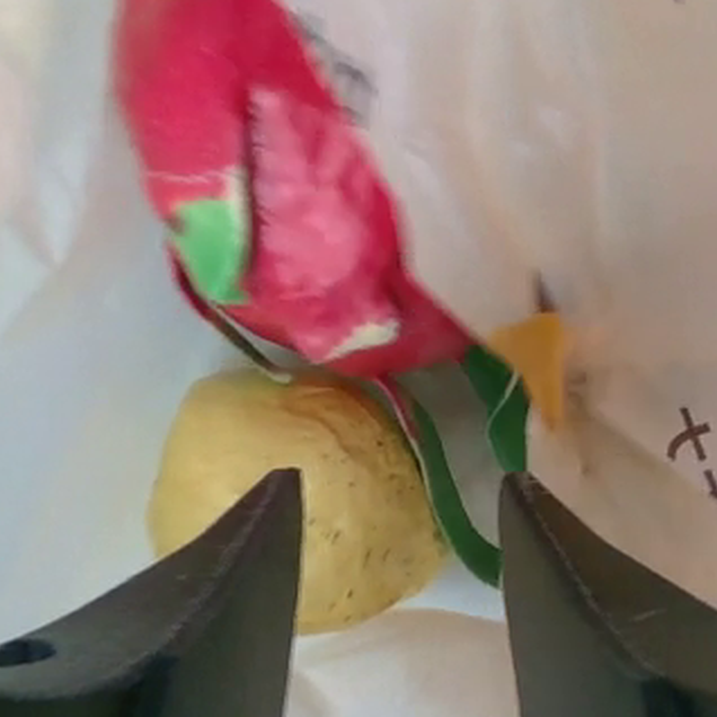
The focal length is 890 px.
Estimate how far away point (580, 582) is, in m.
0.093
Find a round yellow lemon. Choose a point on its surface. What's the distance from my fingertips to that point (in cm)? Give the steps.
Where the fingertips would meet: at (399, 487), depth ≈ 14.9 cm
Round yellow lemon: at (341, 436), depth ≈ 22.7 cm
Forward = object depth - fingertip depth = 22.7 - 14.9 = 7.8 cm
Right of the fingertips ≈ -1.6 cm
Down from the fingertips ≈ -0.4 cm
Distance = √(forward² + right² + down²) = √(7.8² + (-1.6)² + (-0.4)²) = 8.0 cm
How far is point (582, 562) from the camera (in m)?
0.099
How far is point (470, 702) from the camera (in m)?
0.310
